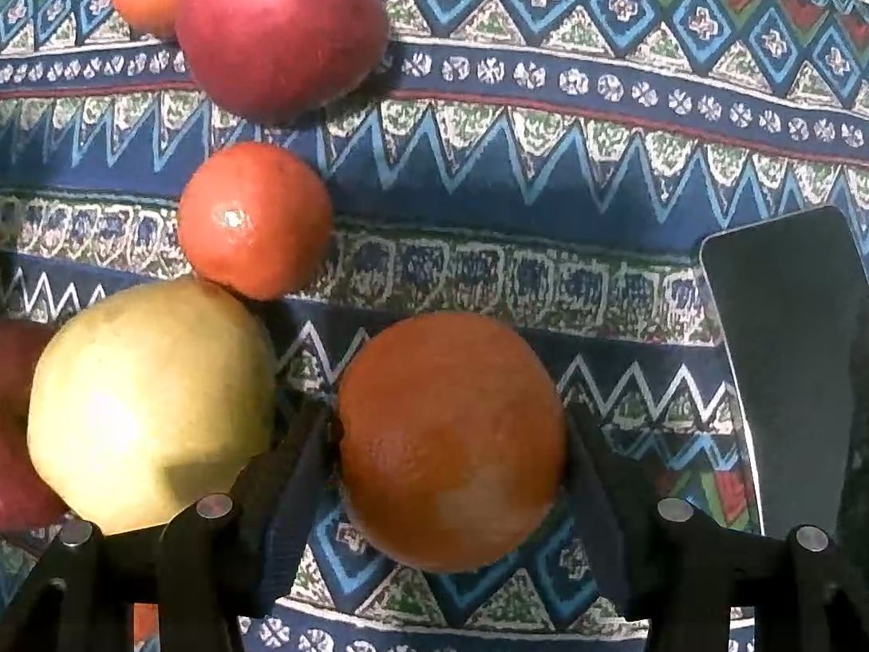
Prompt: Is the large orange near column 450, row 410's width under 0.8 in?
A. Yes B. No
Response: B

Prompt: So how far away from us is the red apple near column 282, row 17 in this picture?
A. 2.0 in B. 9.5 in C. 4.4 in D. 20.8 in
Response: C

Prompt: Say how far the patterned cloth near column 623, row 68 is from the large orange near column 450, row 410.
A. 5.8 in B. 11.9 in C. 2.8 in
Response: A

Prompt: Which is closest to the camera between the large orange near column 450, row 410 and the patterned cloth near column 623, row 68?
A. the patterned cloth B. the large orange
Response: B

